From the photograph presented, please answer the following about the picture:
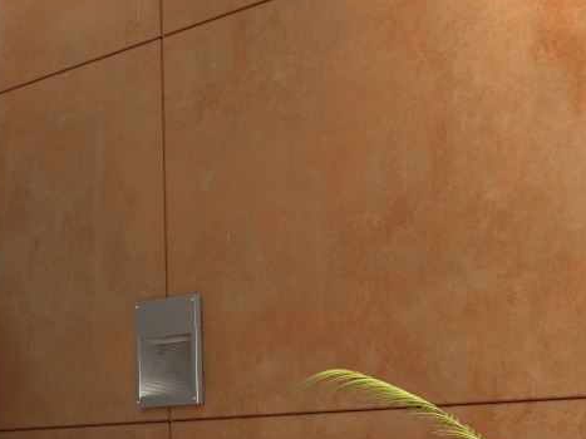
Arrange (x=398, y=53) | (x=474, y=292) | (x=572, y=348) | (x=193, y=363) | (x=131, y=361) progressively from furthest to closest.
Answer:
(x=131, y=361), (x=193, y=363), (x=398, y=53), (x=474, y=292), (x=572, y=348)

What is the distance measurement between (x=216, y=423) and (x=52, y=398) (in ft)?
2.05

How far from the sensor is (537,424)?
81.6 inches

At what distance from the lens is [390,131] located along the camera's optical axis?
7.81ft

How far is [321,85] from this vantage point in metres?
2.53

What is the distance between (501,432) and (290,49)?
3.36 feet

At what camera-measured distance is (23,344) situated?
3.18m

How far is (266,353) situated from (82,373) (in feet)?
2.17

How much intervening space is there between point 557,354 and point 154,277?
1.15m

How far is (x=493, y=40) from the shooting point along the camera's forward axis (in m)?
2.22

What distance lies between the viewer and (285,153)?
2581mm

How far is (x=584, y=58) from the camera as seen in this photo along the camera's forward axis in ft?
6.81

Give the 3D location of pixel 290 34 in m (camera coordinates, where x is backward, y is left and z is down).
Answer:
(-2.61, 0.00, -0.43)

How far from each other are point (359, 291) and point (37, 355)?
1.13m

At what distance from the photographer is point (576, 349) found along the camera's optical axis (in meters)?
2.03

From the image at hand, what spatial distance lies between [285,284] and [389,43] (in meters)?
0.59

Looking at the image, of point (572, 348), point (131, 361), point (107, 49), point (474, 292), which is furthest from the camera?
point (107, 49)

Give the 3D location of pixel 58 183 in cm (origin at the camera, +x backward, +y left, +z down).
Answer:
(-315, 64, -10)

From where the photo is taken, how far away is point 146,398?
110 inches

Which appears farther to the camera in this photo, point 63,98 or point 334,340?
point 63,98

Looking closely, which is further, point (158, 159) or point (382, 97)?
point (158, 159)

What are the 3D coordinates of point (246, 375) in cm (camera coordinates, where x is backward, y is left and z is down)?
(-260, 10, 36)
